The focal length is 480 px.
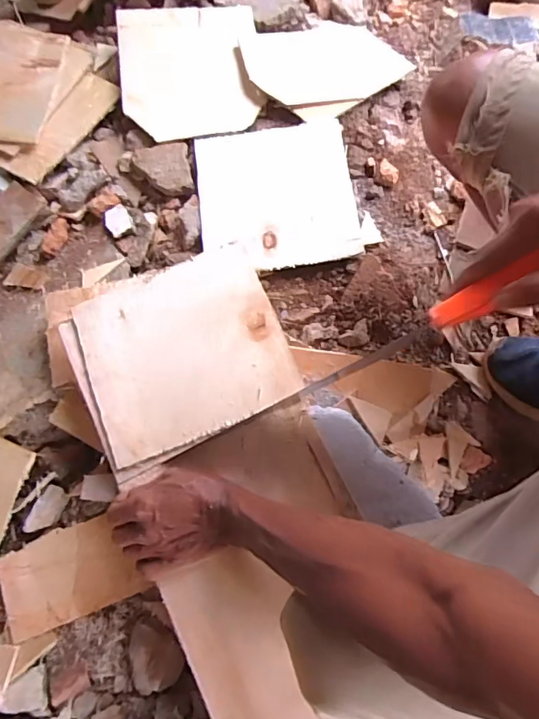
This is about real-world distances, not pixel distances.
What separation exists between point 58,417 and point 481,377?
0.54 meters

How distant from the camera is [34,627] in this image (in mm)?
542

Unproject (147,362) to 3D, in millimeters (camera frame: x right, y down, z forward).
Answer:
(-131, 3, 512)

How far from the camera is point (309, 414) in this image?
50.4 centimetres

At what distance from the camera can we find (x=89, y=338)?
1.709 feet

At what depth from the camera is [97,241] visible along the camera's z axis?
0.68m

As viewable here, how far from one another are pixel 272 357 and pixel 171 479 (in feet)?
0.52

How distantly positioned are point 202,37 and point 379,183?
0.36 m

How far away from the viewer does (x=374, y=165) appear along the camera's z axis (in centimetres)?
72.1

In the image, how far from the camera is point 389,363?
614mm

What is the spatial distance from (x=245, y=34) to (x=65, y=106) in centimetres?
30.8

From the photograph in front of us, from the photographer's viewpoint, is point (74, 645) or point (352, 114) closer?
point (74, 645)

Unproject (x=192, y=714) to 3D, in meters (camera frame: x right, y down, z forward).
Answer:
(-0.082, 0.377, 0.507)

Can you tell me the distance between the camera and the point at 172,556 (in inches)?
17.73

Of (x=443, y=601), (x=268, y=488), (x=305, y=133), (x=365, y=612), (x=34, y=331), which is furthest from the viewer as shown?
(x=305, y=133)

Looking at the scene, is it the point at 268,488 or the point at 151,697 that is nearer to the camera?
the point at 268,488

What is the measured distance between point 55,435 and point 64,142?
1.420 feet

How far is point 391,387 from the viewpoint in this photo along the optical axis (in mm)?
610

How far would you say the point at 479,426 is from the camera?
63.1 centimetres

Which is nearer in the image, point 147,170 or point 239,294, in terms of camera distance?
point 239,294

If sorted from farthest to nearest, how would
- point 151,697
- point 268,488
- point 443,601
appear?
1. point 151,697
2. point 268,488
3. point 443,601

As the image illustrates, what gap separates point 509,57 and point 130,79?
540 millimetres

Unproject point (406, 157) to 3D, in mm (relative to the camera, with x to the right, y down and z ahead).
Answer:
(213, -313, 740)
